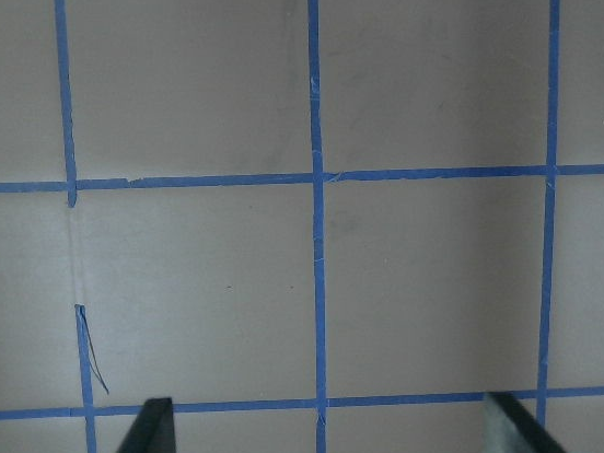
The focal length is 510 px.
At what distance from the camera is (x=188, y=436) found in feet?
1.79

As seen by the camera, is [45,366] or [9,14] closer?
[9,14]

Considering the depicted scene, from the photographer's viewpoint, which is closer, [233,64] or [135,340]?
[233,64]

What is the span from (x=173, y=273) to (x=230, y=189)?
0.10 m

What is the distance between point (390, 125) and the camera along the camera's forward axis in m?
0.51

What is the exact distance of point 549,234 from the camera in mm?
537

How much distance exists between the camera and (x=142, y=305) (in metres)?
0.52

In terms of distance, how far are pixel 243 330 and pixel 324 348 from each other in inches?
3.45

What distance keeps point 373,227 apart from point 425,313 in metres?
0.11

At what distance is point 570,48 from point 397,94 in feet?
0.58

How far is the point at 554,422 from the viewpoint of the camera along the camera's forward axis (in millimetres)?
565

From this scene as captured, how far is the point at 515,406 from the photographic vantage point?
0.443 feet

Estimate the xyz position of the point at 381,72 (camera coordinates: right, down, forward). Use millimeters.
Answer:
(78, -152, 505)

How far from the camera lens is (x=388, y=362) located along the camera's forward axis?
1.792 ft

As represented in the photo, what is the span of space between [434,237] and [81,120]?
375 millimetres

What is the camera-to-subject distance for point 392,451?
1.838 ft

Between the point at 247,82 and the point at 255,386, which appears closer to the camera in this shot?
the point at 247,82

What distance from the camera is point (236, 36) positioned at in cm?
49.3

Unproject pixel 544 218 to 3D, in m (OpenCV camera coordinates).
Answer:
(0.251, -0.009, 0.534)

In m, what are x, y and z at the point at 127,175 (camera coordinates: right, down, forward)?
(-0.175, -0.051, 0.506)

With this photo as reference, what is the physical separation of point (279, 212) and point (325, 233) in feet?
0.17
